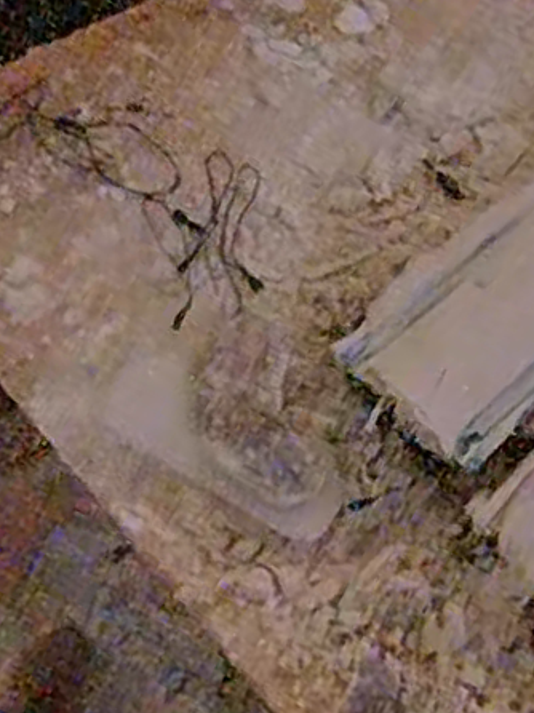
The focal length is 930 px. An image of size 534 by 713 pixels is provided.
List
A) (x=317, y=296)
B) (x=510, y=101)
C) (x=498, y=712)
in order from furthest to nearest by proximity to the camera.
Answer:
(x=510, y=101) > (x=317, y=296) > (x=498, y=712)

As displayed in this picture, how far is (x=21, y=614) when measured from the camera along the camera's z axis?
20.42 inches

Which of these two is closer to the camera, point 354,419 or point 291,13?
point 354,419

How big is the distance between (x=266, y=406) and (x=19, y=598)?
175 millimetres

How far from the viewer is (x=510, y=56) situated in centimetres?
76.1

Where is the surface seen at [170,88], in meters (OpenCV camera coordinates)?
(-0.073, -0.201, 0.697)

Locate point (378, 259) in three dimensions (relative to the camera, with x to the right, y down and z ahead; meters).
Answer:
(0.077, -0.067, 0.641)

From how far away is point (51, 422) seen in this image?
1.842 ft

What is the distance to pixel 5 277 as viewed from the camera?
1.975 ft

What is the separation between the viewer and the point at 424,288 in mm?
586

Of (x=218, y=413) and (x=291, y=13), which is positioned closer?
(x=218, y=413)

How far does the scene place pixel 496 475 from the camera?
1.763 ft

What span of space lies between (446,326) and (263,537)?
169 mm

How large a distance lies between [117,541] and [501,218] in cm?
32.0

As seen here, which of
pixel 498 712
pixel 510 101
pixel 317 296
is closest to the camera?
pixel 498 712

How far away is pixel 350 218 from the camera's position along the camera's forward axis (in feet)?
2.166

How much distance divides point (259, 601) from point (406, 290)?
21.0 centimetres

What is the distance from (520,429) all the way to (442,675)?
0.481 ft

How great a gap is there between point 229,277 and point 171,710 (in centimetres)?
26.9

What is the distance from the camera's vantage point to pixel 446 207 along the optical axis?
66.9 cm

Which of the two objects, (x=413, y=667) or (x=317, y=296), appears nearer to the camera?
(x=413, y=667)

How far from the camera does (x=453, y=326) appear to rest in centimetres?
56.9

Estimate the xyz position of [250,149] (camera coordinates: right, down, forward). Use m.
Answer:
(-0.012, -0.152, 0.679)
